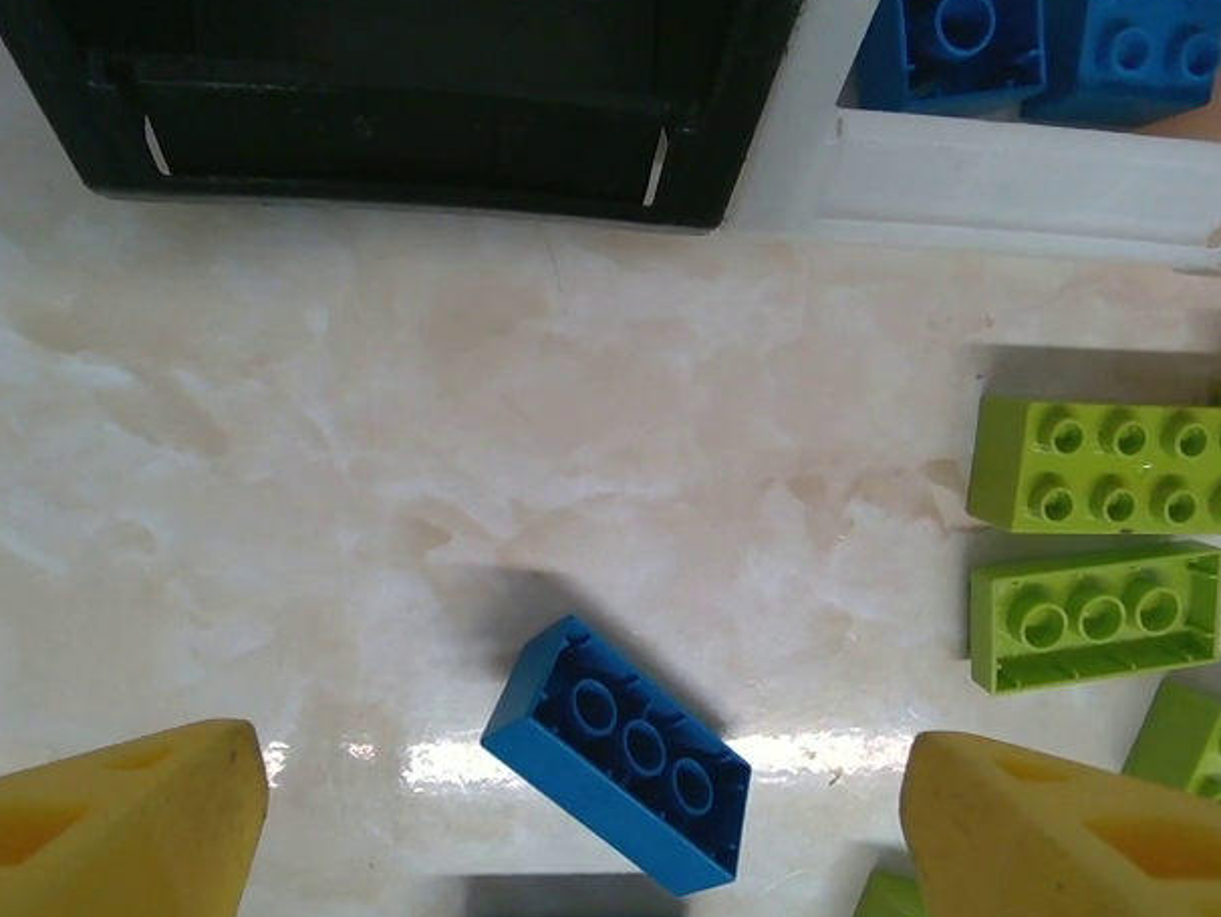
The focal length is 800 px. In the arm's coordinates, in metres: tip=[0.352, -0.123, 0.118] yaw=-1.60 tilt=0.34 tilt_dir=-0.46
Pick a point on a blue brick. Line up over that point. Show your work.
Blue brick: at (1137, 51)
Going straight down, the gripper lands at: (521, 555)
Gap right in the picture ≈ 0.130 m
Gap up in the picture ≈ 0.114 m
Picture right, in the arm's axes = (cos(yaw), sin(yaw)) = (cos(-1.60), sin(-1.60)) = (-0.029, -1.000)
Picture up, in the arm's axes = (-sin(yaw), cos(yaw)) = (1.000, -0.029)
Move = gap right * picture right + gap up * picture up = 0.130 * (-0.029, -1.000) + 0.114 * (1.000, -0.029) = (0.110, -0.133) m
Goal = tip + move = (0.352, -0.123) + (0.110, -0.133) = (0.462, -0.256) m
Length of the move = sqrt(0.110^2 + (-0.133)^2) = 0.173 m
Lined up already (within 0.02 m)? 0.173 >= 0.02, so no
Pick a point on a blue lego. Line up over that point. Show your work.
Blue lego: at (589, 730)
Going straight down, the gripper lands at: (521, 555)
Gap right in the picture ≈ 0.013 m
Gap up in the picture ≈ -0.035 m
Picture right, in the arm's axes = (cos(yaw), sin(yaw)) = (cos(-1.60), sin(-1.60)) = (-0.029, -1.000)
Picture up, in the arm's axes = (-sin(yaw), cos(yaw)) = (1.000, -0.029)
Move = gap right * picture right + gap up * picture up = 0.013 * (-0.029, -1.000) + (-0.035) * (1.000, -0.029) = (-0.035, -0.012) m
Goal = tip + move = (0.352, -0.123) + (-0.035, -0.012) = (0.317, -0.135) m
Length of the move = sqrt((-0.035)^2 + (-0.012)^2) = 0.037 m
Lined up already (within 0.02 m)? 0.037 >= 0.02, so no
